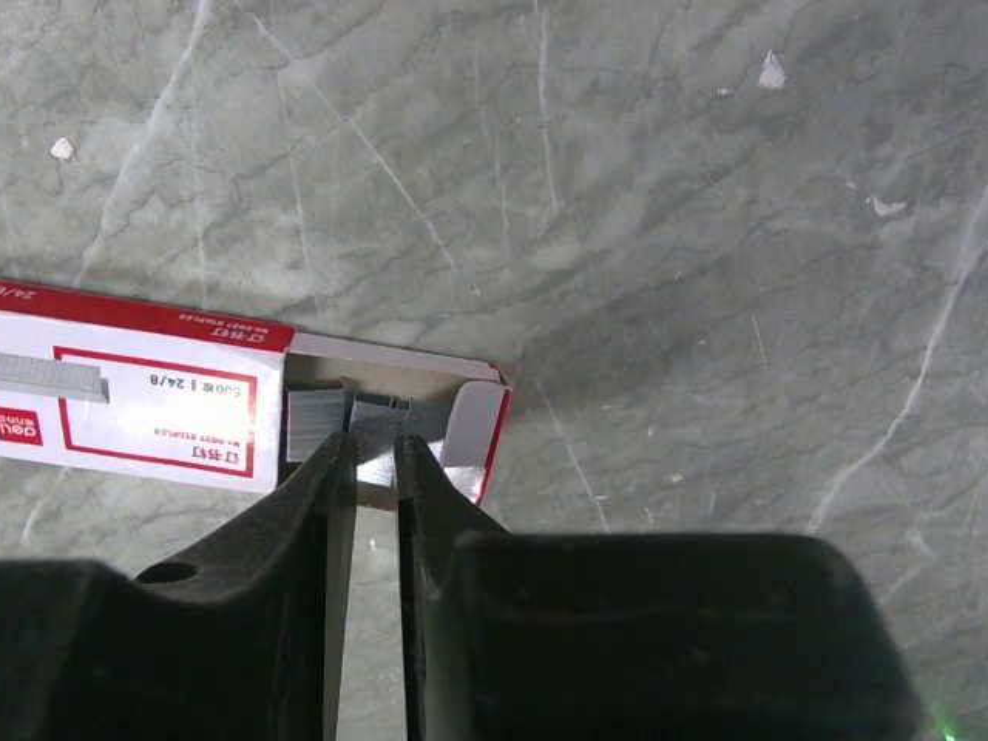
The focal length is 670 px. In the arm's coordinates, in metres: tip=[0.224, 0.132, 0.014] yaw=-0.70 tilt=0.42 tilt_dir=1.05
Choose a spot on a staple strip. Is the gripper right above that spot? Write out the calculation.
Staple strip: pixel (378, 425)
Spot straight below the gripper: (376, 445)
Gap right in the picture ≈ 0.000 m
Gap up in the picture ≈ 0.006 m
Picture right, in the arm's axes = (cos(yaw), sin(yaw)) = (cos(-0.70), sin(-0.70)) = (0.765, -0.644)
Picture up, in the arm's axes = (-sin(yaw), cos(yaw)) = (0.644, 0.765)
Move = gap right × picture right + gap up × picture up = 0.000 × (0.765, -0.644) + 0.006 × (0.644, 0.765) = (0.004, 0.005) m
New position = tip + move = (0.224, 0.132) + (0.004, 0.005) = (0.228, 0.137) m
Distance to move = √(0.004² + 0.005²) = 0.006 m
Lined up (within 0.02 m)? 0.006 < 0.02, so yes
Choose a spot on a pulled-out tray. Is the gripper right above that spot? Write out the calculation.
Pulled-out tray: pixel (473, 405)
Spot straight below the gripper: (376, 445)
Gap right in the picture ≈ 0.021 m
Gap up in the picture ≈ 0.012 m
Picture right, in the arm's axes = (cos(yaw), sin(yaw)) = (cos(-0.70), sin(-0.70)) = (0.765, -0.644)
Picture up, in the arm's axes = (-sin(yaw), cos(yaw)) = (0.644, 0.765)
Move = gap right × picture right + gap up × picture up = 0.021 × (0.765, -0.644) + 0.012 × (0.644, 0.765) = (0.024, -0.004) m
New position = tip + move = (0.224, 0.132) + (0.024, -0.004) = (0.248, 0.128) m
Distance to move = √(0.024² + (-0.004)²) = 0.024 m
Lined up (within 0.02 m)? 0.024 ≥ 0.02, so no
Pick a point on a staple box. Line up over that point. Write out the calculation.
Staple box: pixel (121, 405)
Spot straight below the gripper: (376, 445)
Gap right in the picture ≈ -0.054 m
Gap up in the picture ≈ 0.012 m
Picture right, in the arm's axes = (cos(yaw), sin(yaw)) = (cos(-0.70), sin(-0.70)) = (0.765, -0.644)
Picture up, in the arm's axes = (-sin(yaw), cos(yaw)) = (0.644, 0.765)
Move = gap right × picture right + gap up × picture up = -0.054 × (0.765, -0.644) + 0.012 × (0.644, 0.765) = (-0.034, 0.044) m
New position = tip + move = (0.224, 0.132) + (-0.034, 0.044) = (0.190, 0.176) m
Distance to move = √((-0.034)² + 0.044²) = 0.056 m
Lined up before moving (within 0.02 m)? 0.056 ≥ 0.02, so no
